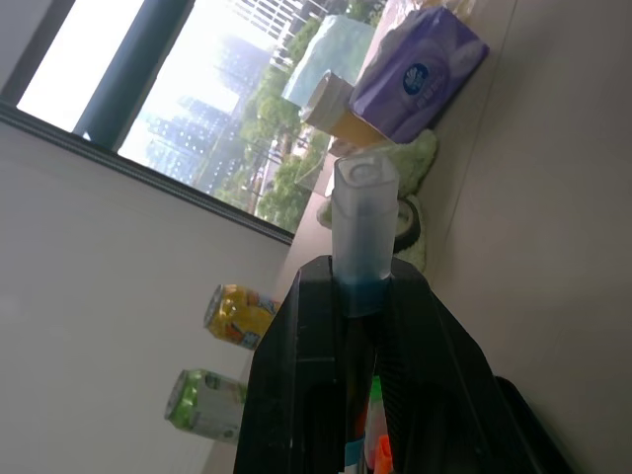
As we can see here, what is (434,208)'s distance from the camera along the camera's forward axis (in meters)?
0.307

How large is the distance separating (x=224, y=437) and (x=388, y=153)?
33.8 cm

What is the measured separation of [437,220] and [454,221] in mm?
17

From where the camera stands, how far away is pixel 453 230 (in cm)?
27.8

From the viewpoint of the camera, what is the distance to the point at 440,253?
280 millimetres

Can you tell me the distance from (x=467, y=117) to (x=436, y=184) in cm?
6.4

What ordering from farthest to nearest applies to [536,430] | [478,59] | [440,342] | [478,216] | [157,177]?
[157,177] → [478,59] → [478,216] → [536,430] → [440,342]

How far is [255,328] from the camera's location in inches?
15.92

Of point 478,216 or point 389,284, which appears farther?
point 478,216

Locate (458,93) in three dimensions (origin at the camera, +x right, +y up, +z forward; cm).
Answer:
(12.9, 13.2, 35.3)

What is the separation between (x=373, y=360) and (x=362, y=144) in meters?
0.391

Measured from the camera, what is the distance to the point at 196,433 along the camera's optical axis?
16.15 inches

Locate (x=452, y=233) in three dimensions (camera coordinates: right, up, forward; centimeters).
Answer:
(9.7, 0.3, 27.8)

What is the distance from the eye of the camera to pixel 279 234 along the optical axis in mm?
796

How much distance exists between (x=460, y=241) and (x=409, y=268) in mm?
200

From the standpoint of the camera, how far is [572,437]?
0.150 metres

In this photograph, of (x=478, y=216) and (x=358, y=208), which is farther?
(x=478, y=216)

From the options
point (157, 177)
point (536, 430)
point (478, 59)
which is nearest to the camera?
point (536, 430)

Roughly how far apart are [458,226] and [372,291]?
0.216 meters

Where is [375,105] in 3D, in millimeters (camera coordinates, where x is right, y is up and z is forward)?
(53, 121, 352)

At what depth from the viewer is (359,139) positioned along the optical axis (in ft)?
1.467

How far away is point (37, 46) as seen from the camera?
632mm
